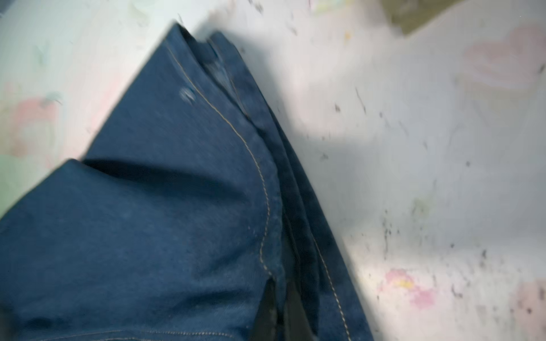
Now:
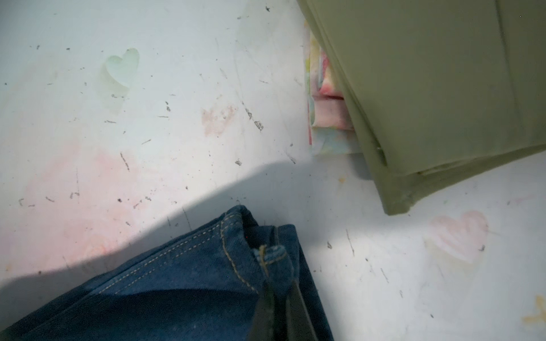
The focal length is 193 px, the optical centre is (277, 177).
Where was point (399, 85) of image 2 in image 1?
out of view
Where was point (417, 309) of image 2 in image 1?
[448, 159]
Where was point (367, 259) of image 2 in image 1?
[381, 115]
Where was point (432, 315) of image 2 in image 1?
[468, 164]
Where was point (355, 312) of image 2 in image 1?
[370, 173]
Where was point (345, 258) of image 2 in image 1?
[356, 118]
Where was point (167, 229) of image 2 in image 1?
hidden
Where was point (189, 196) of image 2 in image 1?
hidden
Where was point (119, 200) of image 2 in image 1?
hidden
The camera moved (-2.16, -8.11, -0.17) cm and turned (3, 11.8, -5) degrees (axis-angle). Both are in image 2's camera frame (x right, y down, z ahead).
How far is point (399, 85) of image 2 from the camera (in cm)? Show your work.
Match in image 1: out of view, so can't triangulate
Depth: about 9.9 cm
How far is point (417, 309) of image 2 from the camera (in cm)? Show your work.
Match in image 1: (448, 159)
Lens distortion: small, but non-square pixels can throw off triangulation
Depth: about 13.3 cm
